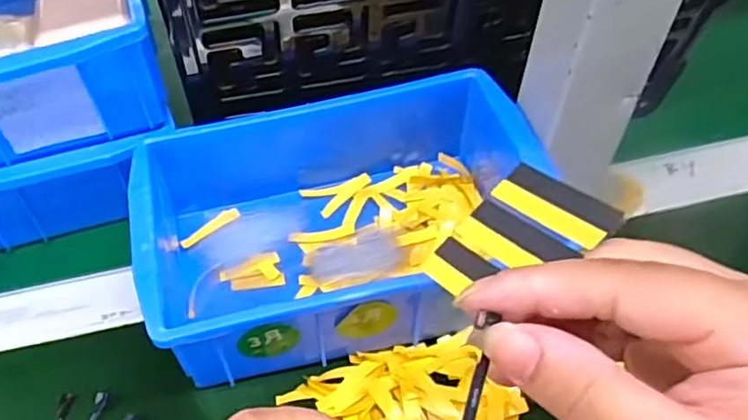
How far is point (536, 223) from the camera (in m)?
0.197
